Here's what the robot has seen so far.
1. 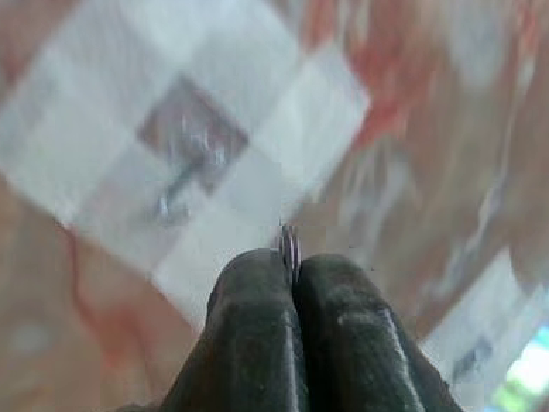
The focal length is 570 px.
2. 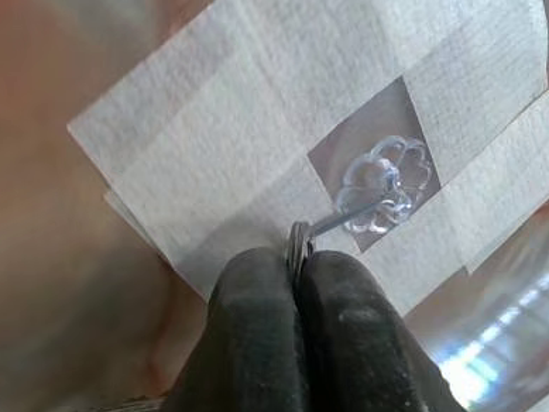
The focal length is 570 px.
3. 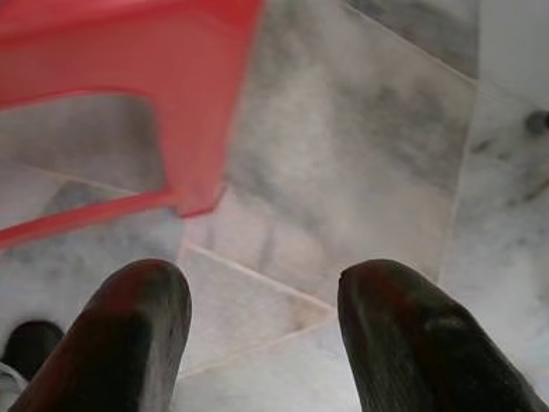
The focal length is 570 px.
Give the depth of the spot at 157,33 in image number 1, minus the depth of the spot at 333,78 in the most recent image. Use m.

-0.537

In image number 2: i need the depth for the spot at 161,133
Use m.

0.097

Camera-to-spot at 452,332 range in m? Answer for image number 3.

0.071

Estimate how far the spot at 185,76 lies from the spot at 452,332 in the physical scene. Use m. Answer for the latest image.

0.208

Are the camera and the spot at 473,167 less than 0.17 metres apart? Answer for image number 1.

No

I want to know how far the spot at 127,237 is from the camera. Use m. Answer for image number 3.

0.622

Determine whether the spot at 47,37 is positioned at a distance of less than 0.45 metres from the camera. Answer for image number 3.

Yes

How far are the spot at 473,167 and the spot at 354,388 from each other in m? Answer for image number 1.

0.229

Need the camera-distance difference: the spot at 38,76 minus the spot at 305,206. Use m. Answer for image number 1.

-0.066

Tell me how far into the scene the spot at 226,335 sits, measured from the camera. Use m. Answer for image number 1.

0.066

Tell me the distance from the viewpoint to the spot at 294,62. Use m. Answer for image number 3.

0.699

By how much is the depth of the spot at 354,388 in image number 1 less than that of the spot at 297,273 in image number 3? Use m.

0.603

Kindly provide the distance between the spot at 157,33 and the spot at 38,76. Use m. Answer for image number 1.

0.037

